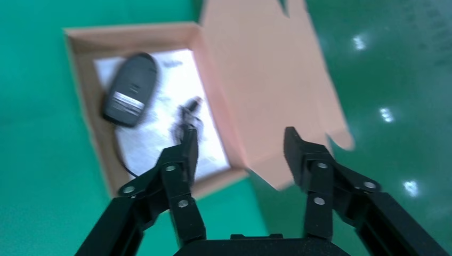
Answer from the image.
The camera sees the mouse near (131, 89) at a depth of 323 mm.
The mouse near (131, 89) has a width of 55 mm.
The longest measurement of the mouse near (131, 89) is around 113 mm.
